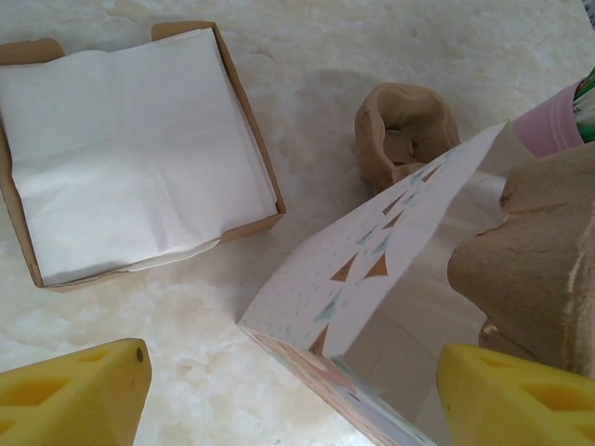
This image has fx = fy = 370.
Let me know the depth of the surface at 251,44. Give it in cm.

about 43.2 centimetres

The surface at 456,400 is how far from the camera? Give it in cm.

about 8.4 centimetres

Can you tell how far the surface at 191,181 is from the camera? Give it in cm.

about 32.6 centimetres

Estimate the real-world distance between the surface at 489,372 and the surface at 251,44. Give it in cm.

about 44.3 centimetres

